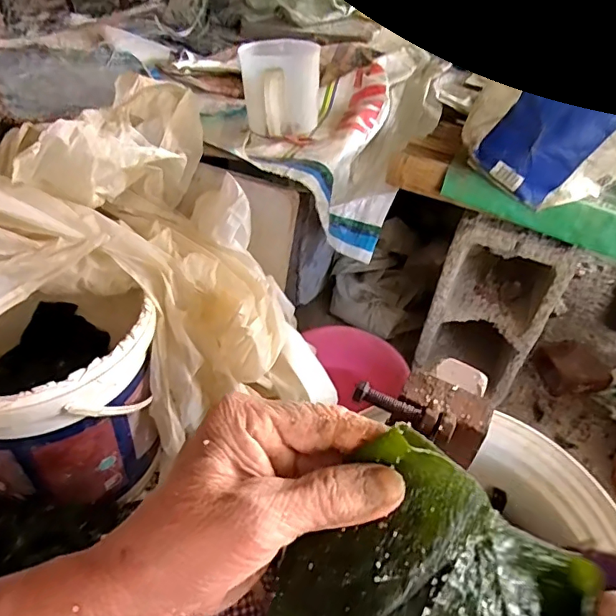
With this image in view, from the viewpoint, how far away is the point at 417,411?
37.9 cm

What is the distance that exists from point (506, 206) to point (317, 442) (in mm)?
634

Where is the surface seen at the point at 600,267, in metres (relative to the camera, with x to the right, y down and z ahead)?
(0.789, -0.108, 1.342)

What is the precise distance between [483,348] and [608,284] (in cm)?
50.0

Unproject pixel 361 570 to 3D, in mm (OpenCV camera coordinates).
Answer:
(19, 95, 181)

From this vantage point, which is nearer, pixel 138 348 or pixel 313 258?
pixel 138 348

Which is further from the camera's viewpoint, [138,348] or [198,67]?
[198,67]

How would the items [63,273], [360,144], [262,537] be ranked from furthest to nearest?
[360,144] → [63,273] → [262,537]

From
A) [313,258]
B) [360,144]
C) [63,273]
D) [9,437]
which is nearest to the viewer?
[9,437]

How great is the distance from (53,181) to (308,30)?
0.790m

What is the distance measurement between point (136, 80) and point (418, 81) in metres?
0.526

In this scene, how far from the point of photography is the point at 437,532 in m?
0.183

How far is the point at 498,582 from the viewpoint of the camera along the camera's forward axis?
18.6 centimetres

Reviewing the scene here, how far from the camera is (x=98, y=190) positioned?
0.687 meters

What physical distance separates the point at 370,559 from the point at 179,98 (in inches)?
33.61

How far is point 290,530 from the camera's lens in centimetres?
17.3

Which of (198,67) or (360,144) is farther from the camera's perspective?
(198,67)

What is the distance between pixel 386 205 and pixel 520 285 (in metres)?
0.291

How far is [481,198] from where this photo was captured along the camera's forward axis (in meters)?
0.737

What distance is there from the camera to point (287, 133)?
0.846 meters

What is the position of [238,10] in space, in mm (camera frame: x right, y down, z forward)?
(-182, -778, 1304)

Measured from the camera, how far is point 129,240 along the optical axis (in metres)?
0.664

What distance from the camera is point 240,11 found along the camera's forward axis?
128.5 cm
